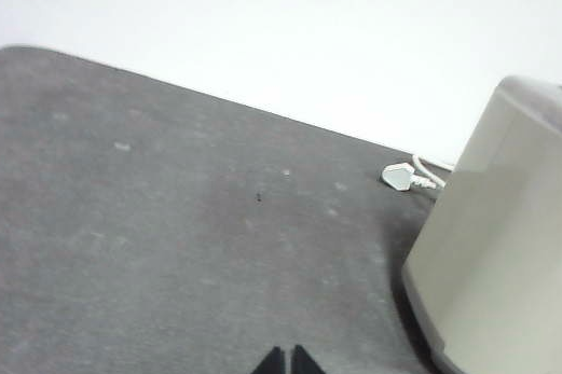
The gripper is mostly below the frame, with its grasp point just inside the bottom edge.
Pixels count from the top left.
The left/right displacement of the toaster relative to the tool tip is 5 inches right.
Measured along the approach axis, the fingertips are short of the toaster by 6 inches.
